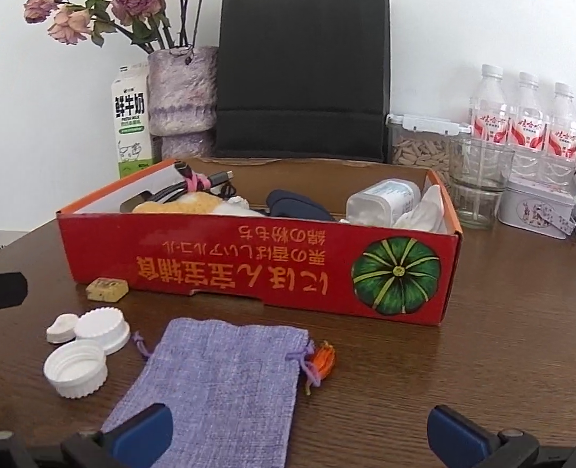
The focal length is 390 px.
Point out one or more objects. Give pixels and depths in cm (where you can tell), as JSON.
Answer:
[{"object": "red cardboard box", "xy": [258, 260], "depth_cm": 27.3}, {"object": "small orange scrap", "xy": [324, 356], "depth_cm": 21.4}, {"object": "flat lilac drawstring pouch", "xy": [222, 399], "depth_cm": 18.8}, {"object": "clear plastic bottle", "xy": [383, 199]}]

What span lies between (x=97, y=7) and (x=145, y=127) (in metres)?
0.253

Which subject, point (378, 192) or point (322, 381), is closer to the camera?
point (322, 381)

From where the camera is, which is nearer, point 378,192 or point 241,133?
point 378,192

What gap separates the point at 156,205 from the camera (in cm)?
33.5

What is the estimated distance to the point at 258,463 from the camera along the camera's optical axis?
151 millimetres

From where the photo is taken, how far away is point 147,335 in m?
0.257

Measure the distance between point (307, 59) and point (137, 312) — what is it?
0.417 m

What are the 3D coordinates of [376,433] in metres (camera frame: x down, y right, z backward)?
(0.098, 0.044, -0.173)

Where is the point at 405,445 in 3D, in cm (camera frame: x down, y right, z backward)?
(10.1, 5.8, -16.5)

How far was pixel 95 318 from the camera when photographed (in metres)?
0.248

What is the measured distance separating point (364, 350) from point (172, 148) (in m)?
0.517

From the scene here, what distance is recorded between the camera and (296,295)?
0.277 meters

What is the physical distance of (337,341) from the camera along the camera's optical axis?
0.808 ft

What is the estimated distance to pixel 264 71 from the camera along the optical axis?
0.551m

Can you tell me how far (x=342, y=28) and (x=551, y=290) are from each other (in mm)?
419

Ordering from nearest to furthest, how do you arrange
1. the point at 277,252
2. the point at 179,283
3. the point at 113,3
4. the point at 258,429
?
the point at 258,429
the point at 277,252
the point at 179,283
the point at 113,3

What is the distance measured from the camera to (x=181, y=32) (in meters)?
0.548
